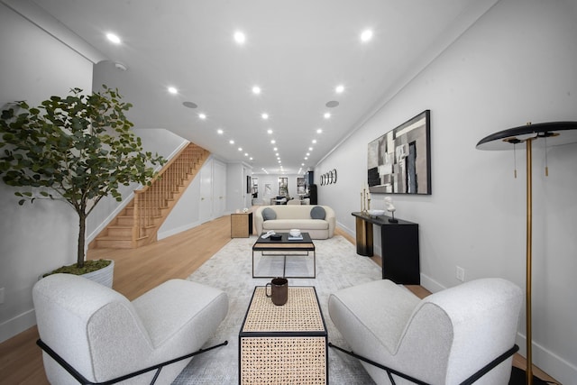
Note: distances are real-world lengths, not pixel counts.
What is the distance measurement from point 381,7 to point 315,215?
4.05 metres

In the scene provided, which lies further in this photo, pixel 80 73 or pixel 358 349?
pixel 80 73

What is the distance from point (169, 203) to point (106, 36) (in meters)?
3.89

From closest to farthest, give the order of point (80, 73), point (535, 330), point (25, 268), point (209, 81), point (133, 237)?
1. point (535, 330)
2. point (25, 268)
3. point (80, 73)
4. point (209, 81)
5. point (133, 237)

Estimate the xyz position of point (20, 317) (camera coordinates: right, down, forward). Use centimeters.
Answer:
(-232, 109, 167)

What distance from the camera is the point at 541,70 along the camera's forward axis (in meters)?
1.36

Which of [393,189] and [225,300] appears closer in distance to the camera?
[225,300]

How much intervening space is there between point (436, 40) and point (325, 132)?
3.18 m

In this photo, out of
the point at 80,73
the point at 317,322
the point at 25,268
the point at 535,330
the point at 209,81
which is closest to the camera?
the point at 317,322

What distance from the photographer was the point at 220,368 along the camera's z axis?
1300 millimetres

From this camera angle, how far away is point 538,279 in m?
1.36

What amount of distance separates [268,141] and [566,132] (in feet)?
18.5

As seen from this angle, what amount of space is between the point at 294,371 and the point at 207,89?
136 inches

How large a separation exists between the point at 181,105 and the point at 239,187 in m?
6.41

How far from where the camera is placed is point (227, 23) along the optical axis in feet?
5.99

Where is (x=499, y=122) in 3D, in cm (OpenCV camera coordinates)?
(178, -59, 162)

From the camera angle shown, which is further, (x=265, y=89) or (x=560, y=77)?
(x=265, y=89)

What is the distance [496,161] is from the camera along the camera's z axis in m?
1.66

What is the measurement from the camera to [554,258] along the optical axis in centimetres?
129

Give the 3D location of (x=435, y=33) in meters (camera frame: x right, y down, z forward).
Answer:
(1.48, -1.59, 1.93)

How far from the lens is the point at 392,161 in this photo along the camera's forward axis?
3014mm

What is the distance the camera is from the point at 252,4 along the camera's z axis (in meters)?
1.64

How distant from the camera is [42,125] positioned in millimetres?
1498
